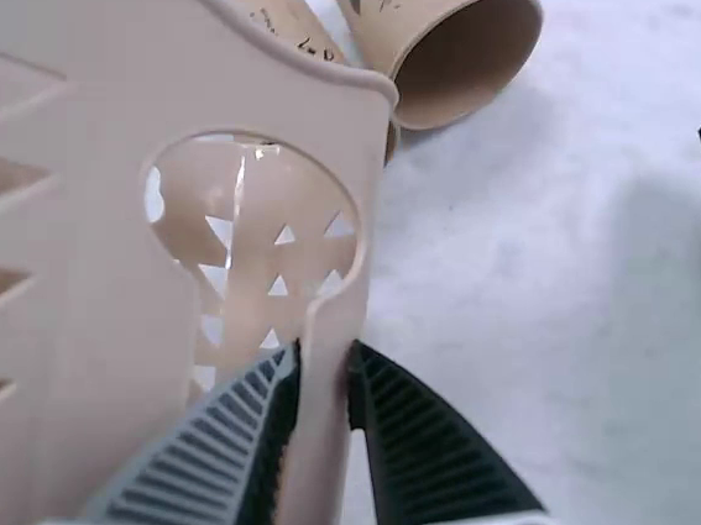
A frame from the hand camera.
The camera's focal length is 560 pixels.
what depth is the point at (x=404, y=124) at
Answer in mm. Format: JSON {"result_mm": 268}
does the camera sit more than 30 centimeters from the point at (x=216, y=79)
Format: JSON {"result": false}
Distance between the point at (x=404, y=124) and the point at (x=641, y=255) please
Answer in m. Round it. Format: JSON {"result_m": 0.12}
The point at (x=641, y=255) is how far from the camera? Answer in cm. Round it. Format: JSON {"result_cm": 24}
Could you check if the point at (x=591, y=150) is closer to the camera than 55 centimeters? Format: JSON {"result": true}
